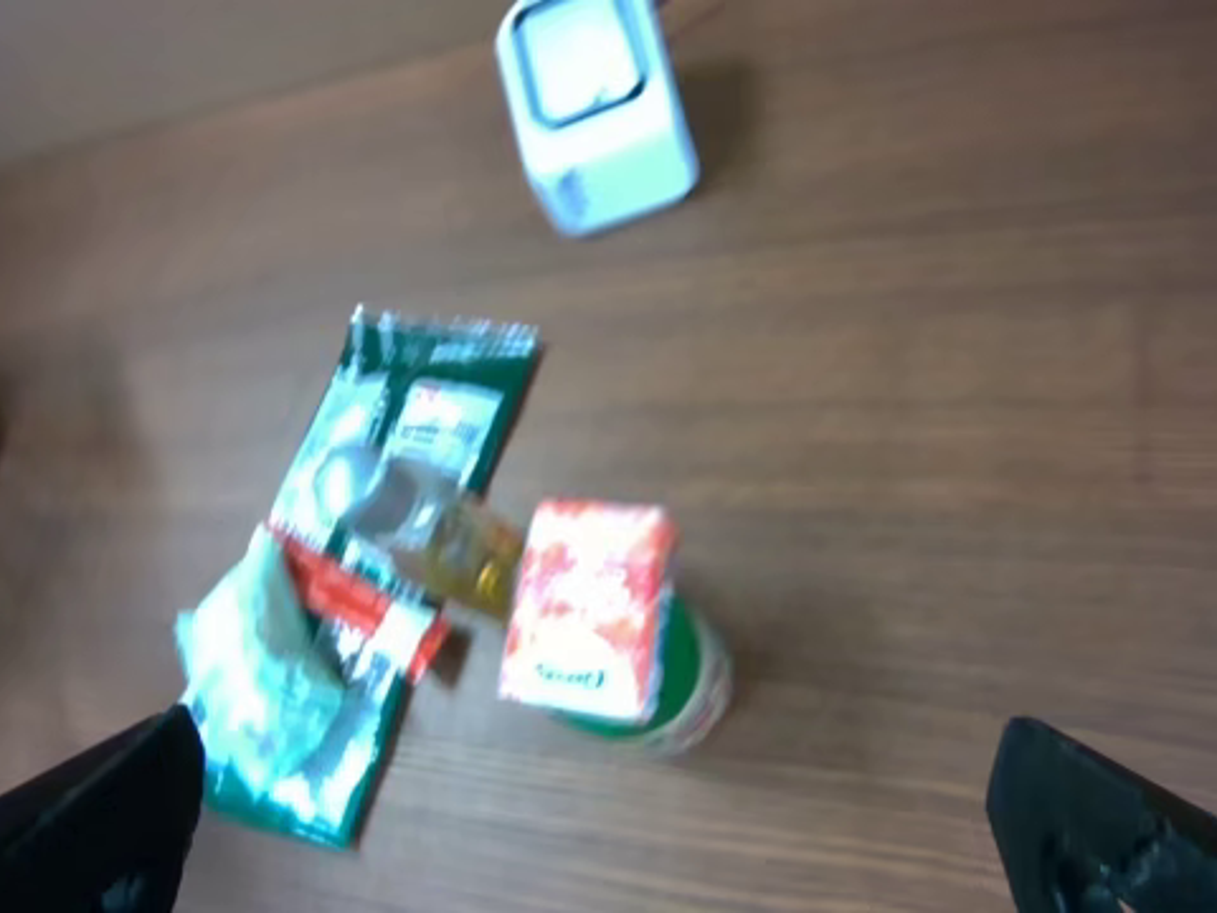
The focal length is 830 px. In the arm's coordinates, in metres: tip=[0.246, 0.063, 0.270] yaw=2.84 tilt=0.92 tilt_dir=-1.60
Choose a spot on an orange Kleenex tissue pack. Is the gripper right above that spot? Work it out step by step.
Orange Kleenex tissue pack: at (594, 571)
Where the gripper would land: (828, 823)
Gap right in the picture ~ -0.063 m
Gap up in the picture ~ 0.080 m
Picture right, in the arm's axes = (cos(yaw), sin(yaw)) = (cos(2.84), sin(2.84)) = (-0.955, 0.297)
Picture up, in the arm's axes = (-sin(yaw), cos(yaw)) = (-0.297, -0.955)
Move = gap right * picture right + gap up * picture up = -0.063 * (-0.955, 0.297) + 0.080 * (-0.297, -0.955) = (0.036, -0.095) m
Target = tip + move = (0.246, 0.063) + (0.036, -0.095) = (0.282, -0.032) m
Distance to move = sqrt(0.036**2 + (-0.095)**2) = 0.102 m
Lined up (within 0.02 m)? 0.102 >= 0.02, so no
